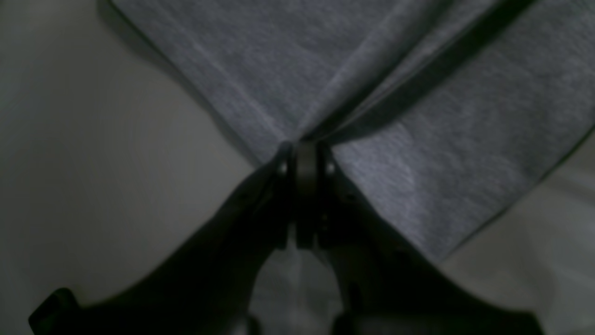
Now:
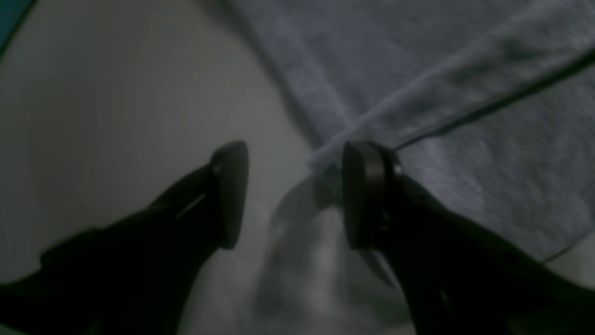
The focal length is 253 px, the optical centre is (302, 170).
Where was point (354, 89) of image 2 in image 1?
[276, 99]
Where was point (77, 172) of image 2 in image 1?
[36, 236]
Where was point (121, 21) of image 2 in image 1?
[49, 77]
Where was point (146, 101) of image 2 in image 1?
[87, 150]
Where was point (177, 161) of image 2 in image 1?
[127, 204]
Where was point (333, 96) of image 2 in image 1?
[258, 110]
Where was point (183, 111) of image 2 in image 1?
[124, 154]
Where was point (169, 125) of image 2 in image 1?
[113, 170]
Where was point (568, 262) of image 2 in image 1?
[508, 225]
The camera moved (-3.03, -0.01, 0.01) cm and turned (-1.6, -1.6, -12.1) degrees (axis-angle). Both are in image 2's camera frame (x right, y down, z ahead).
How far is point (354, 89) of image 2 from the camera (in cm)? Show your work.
Same point in image 1: (276, 99)
Lens distortion: small
Without the rotation = (276, 99) rotated by (1.6, 1.6, 12.1) degrees = (299, 88)
Shift in x = 299 − 354 = -55 px
Pixels from centre = 299 − 302 = -3 px
Depth = (focal length × move right − pixels from centre × move ahead) ÷ shift = (253 × (-3.03) − (-3) × 0.01) ÷ (-55) = (-766.59 − (-0.03)) ÷ (-55) = -766.56 ÷ (-55) = 13.9 cm
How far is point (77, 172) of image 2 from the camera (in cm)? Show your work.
Same point in image 1: (36, 236)
Lens distortion: too large to triangulate
Estimated depth ≈ 21.3 cm
